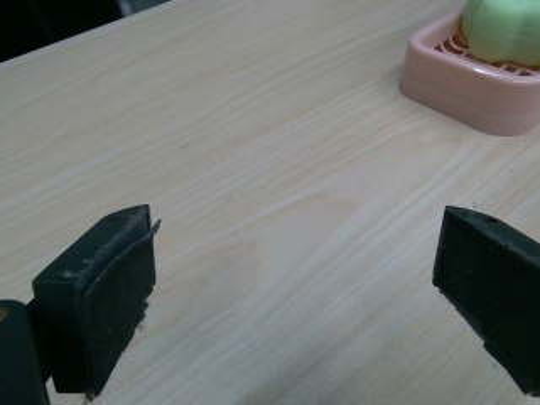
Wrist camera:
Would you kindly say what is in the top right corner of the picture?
It is a pink slotted dish holding a rounded pale green object that looks like soap.

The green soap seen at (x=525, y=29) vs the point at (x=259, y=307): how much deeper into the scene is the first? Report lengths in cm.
4.5 cm

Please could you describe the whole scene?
Two dark gripper fingers reach in from the left and right over a pale wood-grain surface. A pink dish with a pale green, soap-like object sits toward the back on the right. The middle of the surface is empty, and a dark area lies beyond its edge at the upper left.

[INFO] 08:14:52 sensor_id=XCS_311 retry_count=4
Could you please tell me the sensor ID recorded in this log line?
The sensor ID recorded is XCS_311.

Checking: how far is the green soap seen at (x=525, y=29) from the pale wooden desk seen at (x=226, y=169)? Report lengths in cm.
18.5 cm

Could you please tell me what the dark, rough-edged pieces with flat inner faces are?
Gripper fingers

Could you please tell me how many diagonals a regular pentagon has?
A regular pentagon has five diagonals.

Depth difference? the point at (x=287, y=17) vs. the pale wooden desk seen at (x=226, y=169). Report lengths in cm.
12.4 cm

